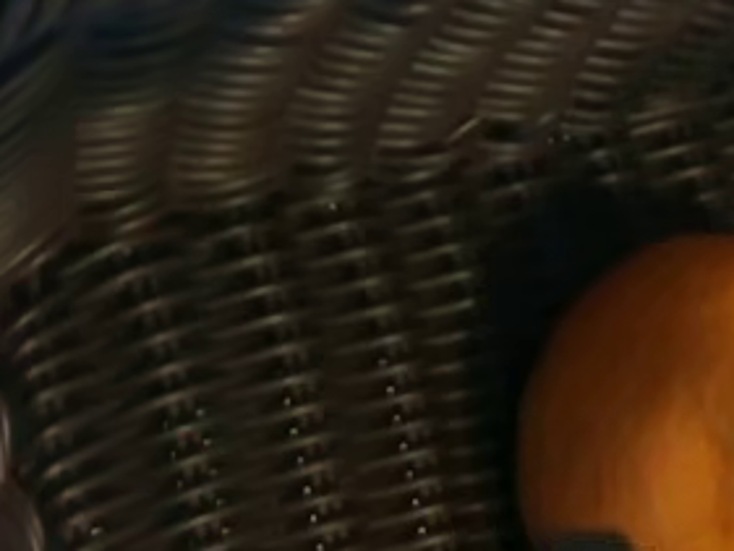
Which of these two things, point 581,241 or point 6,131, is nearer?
point 6,131

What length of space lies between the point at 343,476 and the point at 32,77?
8.4 centimetres

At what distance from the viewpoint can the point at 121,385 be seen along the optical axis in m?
0.195

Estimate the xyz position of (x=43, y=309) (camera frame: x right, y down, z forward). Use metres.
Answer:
(-0.045, 0.005, 0.191)

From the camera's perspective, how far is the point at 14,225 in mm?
181

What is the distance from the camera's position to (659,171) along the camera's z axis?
0.755 feet

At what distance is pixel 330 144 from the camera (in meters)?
0.201

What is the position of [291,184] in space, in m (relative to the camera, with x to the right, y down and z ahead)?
(-0.012, -0.014, 0.205)

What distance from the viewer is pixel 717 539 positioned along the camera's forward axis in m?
0.194

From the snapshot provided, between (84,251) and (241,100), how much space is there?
3.4 cm

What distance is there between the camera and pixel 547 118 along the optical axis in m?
0.216

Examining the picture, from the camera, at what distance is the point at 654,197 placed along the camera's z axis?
230 millimetres

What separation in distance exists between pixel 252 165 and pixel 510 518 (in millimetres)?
71

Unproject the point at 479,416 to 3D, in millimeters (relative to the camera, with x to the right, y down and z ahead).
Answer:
(18, 22, 218)

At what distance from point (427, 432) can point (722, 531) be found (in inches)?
1.85

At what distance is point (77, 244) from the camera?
0.634 feet

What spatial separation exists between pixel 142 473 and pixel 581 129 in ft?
0.292

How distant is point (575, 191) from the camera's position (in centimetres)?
22.5

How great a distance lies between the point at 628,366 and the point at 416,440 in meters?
0.036
